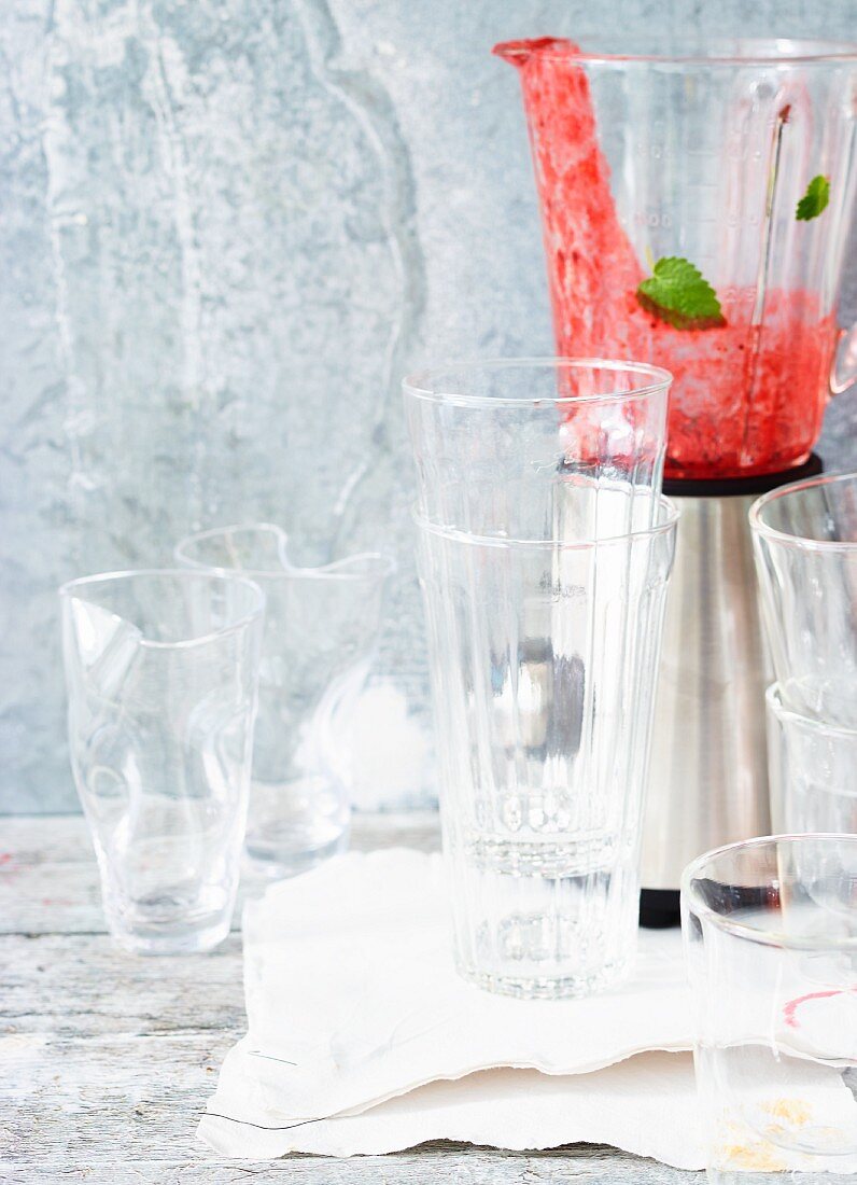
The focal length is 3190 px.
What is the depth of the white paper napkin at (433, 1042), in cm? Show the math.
Edges: (202, 1114), (701, 1127)
True size: about 16.5 cm
Size in pixels = sqrt((701 - 202)^2 + (1127 - 1114)^2) = 499 px
Distance = focal length * true size / size in pixels = 3190 * 16.5 / 499 = 105.5 cm
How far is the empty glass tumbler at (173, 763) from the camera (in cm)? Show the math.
Edges: (159, 570), (159, 954)
True size: about 13.8 cm
Size in pixels = 954 - 570 = 384 px
Distance = focal length * true size / size in pixels = 3190 * 13.8 / 384 = 114.6 cm
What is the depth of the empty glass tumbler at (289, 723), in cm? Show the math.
Edges: (226, 526), (307, 868)
True size: about 13.4 cm
Size in pixels = sqrt((307 - 226)^2 + (868 - 526)^2) = 351 px
Distance = focal length * true size / size in pixels = 3190 * 13.4 / 351 = 121.8 cm
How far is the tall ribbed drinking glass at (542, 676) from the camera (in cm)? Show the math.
Edges: (537, 361), (554, 996)
True size: about 21.8 cm
Size in pixels = sqrt((554 - 537)^2 + (996 - 361)^2) = 635 px
Distance = focal length * true size / size in pixels = 3190 * 21.8 / 635 = 109.5 cm
